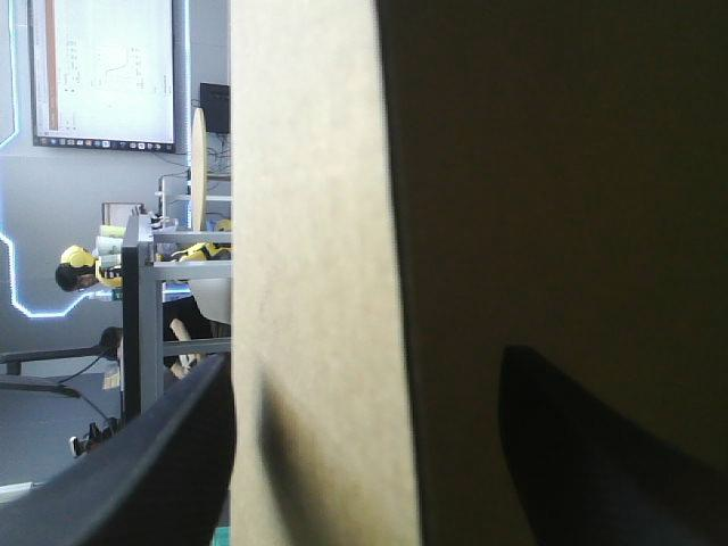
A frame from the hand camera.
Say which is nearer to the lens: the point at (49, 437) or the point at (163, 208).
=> The point at (49, 437).
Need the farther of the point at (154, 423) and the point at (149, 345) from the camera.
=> The point at (149, 345).
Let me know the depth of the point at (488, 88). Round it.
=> 12 centimetres.
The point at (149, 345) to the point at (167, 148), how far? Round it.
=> 492 centimetres.
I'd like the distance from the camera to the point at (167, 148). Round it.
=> 647 centimetres.
